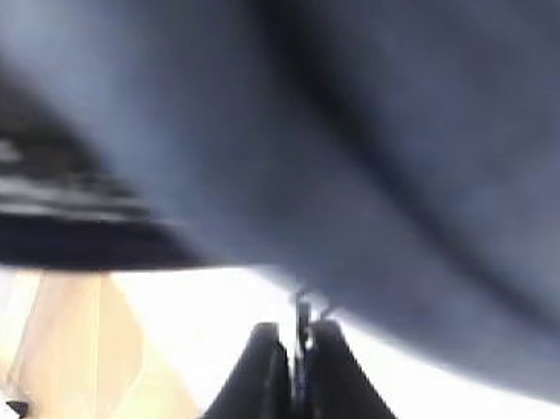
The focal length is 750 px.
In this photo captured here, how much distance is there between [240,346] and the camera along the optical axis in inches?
10.26

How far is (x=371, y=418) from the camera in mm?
88

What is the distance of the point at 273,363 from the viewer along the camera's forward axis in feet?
0.338

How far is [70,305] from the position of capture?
1.651m

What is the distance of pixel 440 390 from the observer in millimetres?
209

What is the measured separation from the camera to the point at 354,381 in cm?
9.8

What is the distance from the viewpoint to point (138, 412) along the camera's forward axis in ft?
4.673
